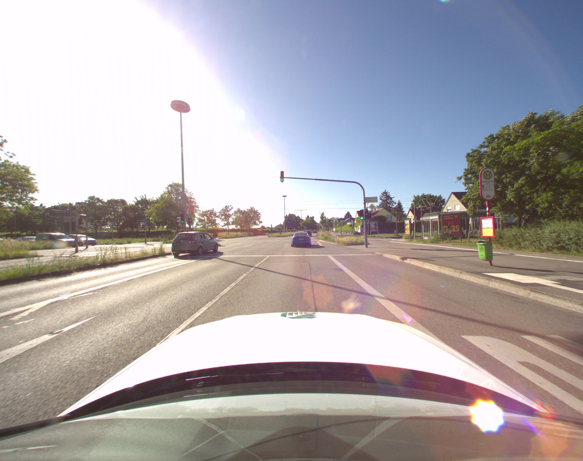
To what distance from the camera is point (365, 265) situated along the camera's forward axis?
361 inches

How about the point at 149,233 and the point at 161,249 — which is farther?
the point at 149,233

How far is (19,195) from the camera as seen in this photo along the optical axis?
21.9m

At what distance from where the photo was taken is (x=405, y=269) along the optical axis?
8068 mm

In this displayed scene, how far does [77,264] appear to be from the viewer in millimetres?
9104

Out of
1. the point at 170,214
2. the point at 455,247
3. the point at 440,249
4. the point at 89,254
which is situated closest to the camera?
the point at 89,254

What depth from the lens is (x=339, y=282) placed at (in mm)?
6339

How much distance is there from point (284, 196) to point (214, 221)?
79.4 ft

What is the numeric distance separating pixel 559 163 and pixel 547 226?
303 centimetres

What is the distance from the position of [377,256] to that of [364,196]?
7.25 metres

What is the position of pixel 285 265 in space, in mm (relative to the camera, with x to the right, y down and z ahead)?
(-422, 1520, 9334)

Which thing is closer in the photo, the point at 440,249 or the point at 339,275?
the point at 339,275

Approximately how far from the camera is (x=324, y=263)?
9.72 m

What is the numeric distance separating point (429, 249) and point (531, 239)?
4.67 metres

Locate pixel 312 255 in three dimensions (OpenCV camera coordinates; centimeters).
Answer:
(106, 156, 1332)

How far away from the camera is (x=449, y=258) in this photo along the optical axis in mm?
9763

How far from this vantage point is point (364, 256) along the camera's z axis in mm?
12186

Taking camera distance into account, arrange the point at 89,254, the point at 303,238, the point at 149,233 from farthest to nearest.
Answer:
the point at 149,233 → the point at 303,238 → the point at 89,254

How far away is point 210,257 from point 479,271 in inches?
469

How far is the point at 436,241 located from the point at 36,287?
80.4 ft

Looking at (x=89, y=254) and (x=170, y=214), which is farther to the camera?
(x=170, y=214)

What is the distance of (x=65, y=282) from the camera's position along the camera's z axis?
656cm

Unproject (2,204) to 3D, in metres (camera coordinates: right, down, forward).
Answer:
(-29.90, -2.47, 22.26)
